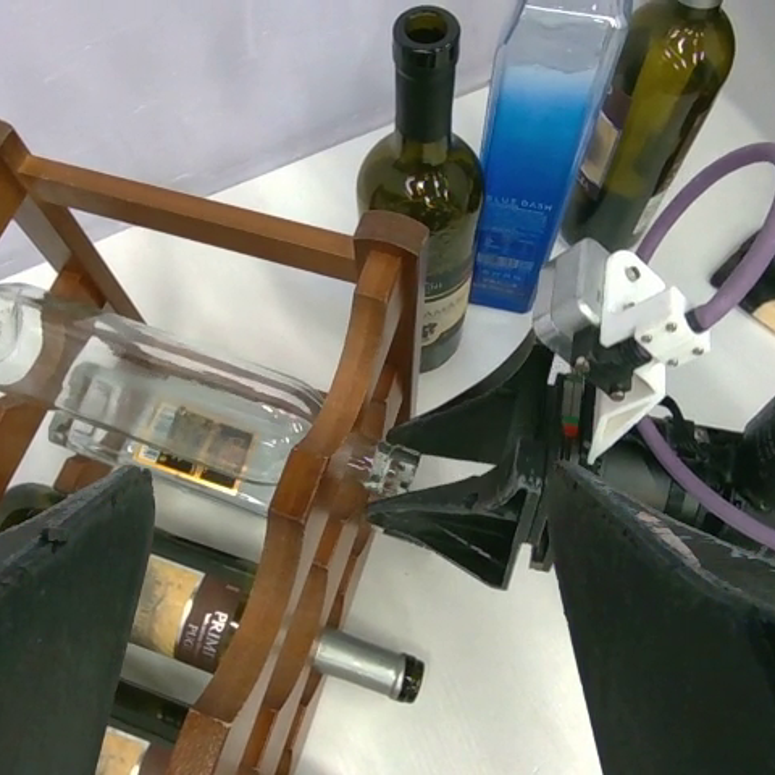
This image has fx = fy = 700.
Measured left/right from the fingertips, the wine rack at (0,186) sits 17.1cm left.
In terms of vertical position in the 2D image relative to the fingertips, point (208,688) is further down.
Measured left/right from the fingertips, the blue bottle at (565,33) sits 10.4cm right.
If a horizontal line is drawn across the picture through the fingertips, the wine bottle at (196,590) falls below it.
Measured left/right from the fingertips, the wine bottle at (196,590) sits 9.4cm left.
